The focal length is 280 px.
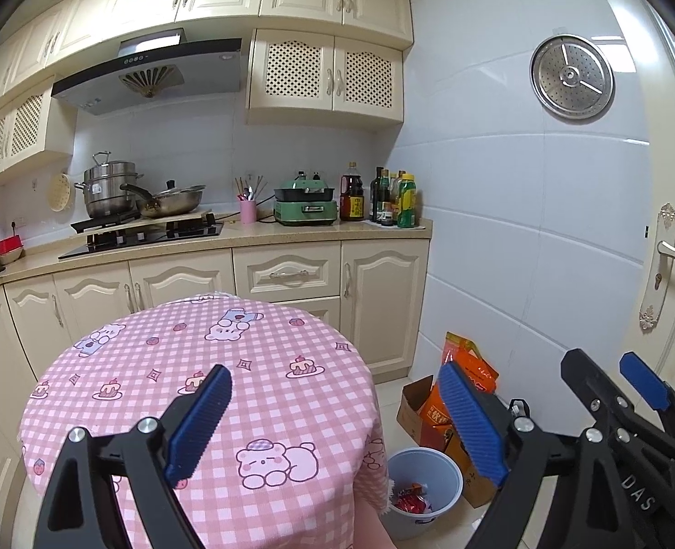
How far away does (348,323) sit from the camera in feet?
3.911

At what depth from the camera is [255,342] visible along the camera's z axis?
0.445 meters

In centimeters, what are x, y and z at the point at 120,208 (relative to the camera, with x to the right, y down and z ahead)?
(-97.8, -31.5, 96.9)

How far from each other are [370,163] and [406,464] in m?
1.537

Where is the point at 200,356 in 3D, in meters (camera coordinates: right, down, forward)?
(-0.217, 0.128, 0.397)

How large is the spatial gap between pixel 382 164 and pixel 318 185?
0.584m

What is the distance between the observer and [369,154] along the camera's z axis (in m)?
1.584

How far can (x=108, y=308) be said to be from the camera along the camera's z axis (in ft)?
2.676

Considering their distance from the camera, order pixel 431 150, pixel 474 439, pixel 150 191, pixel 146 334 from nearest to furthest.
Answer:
pixel 474 439 < pixel 146 334 < pixel 431 150 < pixel 150 191

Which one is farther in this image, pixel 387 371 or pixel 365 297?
pixel 387 371

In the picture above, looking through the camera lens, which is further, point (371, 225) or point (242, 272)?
point (371, 225)

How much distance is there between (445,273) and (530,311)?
0.445m

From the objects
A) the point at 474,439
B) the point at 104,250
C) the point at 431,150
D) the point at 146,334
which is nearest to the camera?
the point at 474,439

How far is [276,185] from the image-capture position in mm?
1461

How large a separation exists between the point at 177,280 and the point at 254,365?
69.6cm

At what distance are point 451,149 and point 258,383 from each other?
3.543 ft

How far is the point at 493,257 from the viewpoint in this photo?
0.867 metres

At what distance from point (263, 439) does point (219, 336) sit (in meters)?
0.250

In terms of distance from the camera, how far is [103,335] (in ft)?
1.368

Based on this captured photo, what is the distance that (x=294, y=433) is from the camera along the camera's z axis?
265 millimetres

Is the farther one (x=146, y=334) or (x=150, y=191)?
(x=150, y=191)

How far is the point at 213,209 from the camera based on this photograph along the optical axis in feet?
4.521

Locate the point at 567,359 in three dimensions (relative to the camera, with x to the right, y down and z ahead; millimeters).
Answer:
(121, 42, 105)
